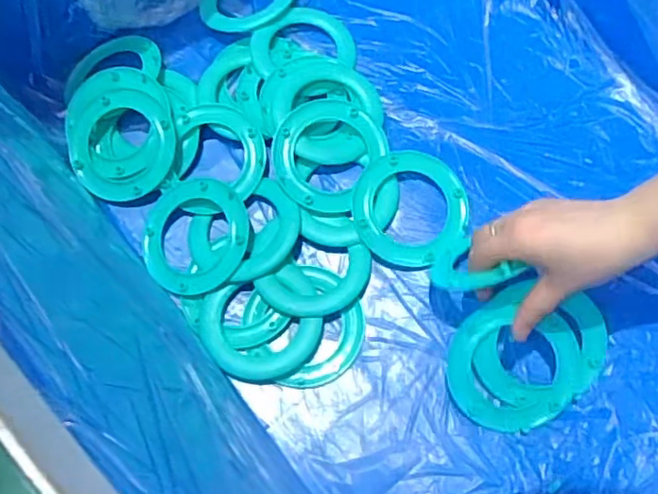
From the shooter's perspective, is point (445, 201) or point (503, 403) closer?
point (503, 403)

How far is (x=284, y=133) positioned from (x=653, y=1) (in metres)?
0.349

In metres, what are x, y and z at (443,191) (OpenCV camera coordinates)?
(0.106, -0.051, 0.554)

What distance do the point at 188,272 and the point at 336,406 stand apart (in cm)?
18.0

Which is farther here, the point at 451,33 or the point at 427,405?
the point at 451,33

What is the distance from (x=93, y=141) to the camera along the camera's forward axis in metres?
0.581

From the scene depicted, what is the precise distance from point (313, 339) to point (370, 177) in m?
0.155

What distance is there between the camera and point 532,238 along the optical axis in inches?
16.48

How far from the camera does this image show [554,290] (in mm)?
420

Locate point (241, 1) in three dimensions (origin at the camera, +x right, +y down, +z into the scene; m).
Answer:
(-0.094, -0.263, 0.643)

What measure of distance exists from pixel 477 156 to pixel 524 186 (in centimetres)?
5.2

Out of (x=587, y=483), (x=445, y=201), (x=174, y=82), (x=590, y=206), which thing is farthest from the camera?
(x=174, y=82)

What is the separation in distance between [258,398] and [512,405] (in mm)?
212

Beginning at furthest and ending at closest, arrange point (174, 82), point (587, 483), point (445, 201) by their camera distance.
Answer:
1. point (174, 82)
2. point (445, 201)
3. point (587, 483)

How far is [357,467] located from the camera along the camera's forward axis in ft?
1.593

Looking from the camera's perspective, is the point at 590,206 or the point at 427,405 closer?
the point at 590,206

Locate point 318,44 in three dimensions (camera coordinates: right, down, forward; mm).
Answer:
(-11, -209, 620)

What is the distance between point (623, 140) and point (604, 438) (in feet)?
0.908

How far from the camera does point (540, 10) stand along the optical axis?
2.041ft

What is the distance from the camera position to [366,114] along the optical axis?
573 mm

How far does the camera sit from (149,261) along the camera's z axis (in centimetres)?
53.6

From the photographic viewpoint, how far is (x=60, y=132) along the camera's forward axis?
585 millimetres

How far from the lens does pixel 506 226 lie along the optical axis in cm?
43.4
